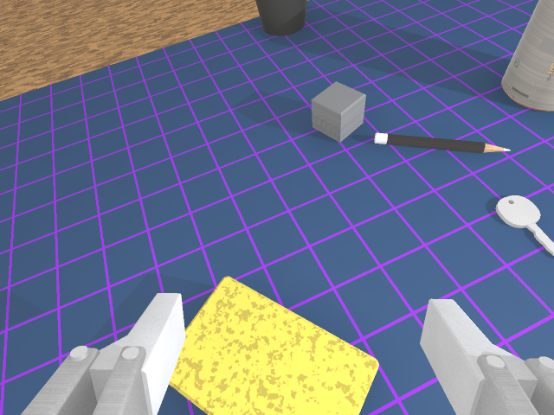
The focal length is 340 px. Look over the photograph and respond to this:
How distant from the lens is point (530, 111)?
333mm

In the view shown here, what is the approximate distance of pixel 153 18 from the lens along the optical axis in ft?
8.17

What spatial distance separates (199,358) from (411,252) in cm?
16.8

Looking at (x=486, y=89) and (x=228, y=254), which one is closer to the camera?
(x=228, y=254)

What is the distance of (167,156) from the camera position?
35.5 centimetres

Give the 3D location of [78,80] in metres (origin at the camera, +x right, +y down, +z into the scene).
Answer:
(-0.266, -0.170, 0.462)

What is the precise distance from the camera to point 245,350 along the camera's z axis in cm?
20.6

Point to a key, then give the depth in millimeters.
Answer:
(523, 217), 264 millimeters

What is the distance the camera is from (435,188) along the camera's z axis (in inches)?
11.55

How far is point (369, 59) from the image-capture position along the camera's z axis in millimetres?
415

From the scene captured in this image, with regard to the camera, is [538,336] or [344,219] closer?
[538,336]

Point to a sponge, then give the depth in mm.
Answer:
(267, 360), 202 mm

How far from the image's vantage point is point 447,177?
11.75 inches

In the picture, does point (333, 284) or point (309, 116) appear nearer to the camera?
point (333, 284)

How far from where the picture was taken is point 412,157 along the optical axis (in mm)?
316

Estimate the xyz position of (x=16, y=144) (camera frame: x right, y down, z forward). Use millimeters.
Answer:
(-299, -72, 395)

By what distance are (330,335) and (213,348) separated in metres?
0.07

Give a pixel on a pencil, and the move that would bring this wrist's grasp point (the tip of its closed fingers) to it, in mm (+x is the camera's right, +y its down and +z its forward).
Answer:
(436, 143), offset (134, -102, 177)

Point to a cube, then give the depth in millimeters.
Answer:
(338,111), 311 millimeters

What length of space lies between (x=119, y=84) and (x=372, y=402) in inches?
17.66

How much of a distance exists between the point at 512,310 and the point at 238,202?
21.9 cm
